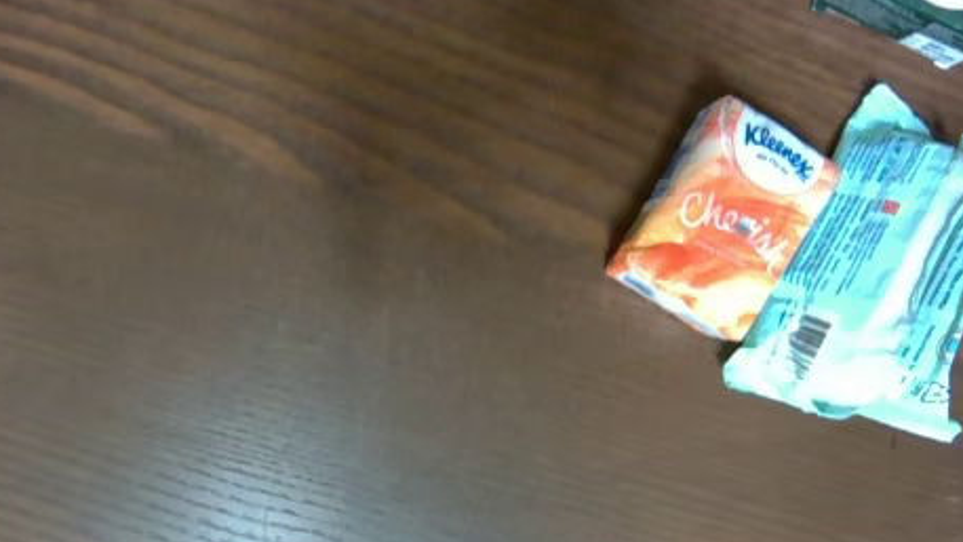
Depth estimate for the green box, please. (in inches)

10

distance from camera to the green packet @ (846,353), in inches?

10

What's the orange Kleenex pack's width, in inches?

2

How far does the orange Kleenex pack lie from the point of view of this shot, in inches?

10

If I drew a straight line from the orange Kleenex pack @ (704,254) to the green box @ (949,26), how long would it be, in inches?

5

